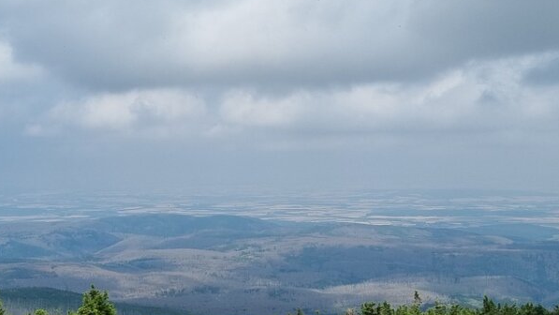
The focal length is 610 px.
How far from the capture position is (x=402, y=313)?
165 feet

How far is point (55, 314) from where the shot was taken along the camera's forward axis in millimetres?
42540

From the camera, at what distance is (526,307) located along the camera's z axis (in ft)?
198

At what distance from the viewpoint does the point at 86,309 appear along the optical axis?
3286 cm
